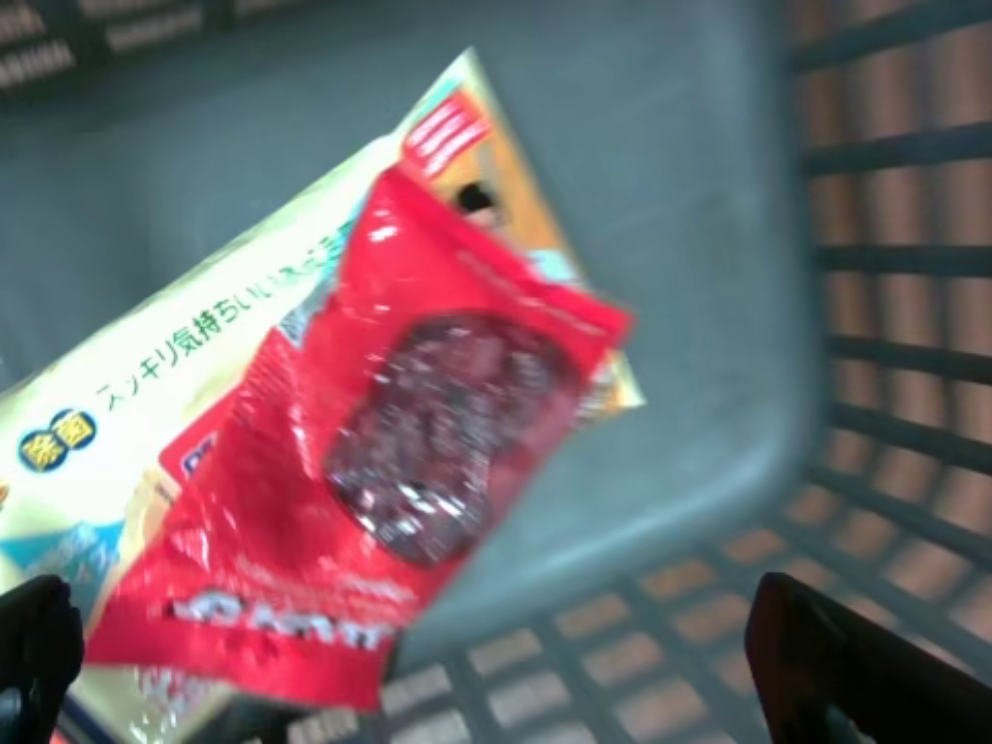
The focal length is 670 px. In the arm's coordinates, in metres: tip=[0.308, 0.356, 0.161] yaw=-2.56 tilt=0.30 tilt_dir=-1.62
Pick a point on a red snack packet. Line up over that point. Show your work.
Red snack packet: pixel (416, 383)
Going straight down, the gripper lands at: (349, 418)
Offset right in the picture: about 0.020 m
Offset up in the picture: about 0.010 m
Picture right, in the arm's axes = (cos(yaw), sin(yaw)) = (cos(-2.56), sin(-2.56)) = (-0.836, -0.549)
Picture up, in the arm's axes = (-sin(yaw), cos(yaw)) = (0.549, -0.836)
Move = offset right * picture right + offset up * picture up = 0.020 * (-0.836, -0.549) + 0.010 * (0.549, -0.836) = (-0.011, -0.019) m
Target = tip + move = (0.308, 0.356) + (-0.011, -0.019) = (0.297, 0.337) m
Length of the move = sqrt((-0.011)^2 + (-0.019)^2) = 0.022 m
Already lined up (within 0.02 m)? 0.022 >= 0.02, so no
